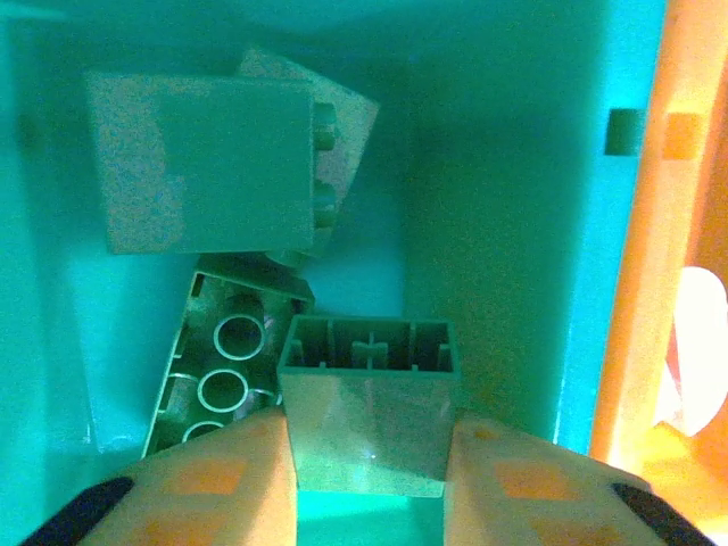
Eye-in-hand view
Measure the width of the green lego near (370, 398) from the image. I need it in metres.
about 0.031 metres
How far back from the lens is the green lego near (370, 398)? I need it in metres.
about 0.077 metres
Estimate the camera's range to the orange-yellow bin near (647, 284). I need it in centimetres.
about 7.9 centimetres
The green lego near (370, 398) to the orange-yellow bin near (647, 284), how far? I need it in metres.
about 0.054 metres
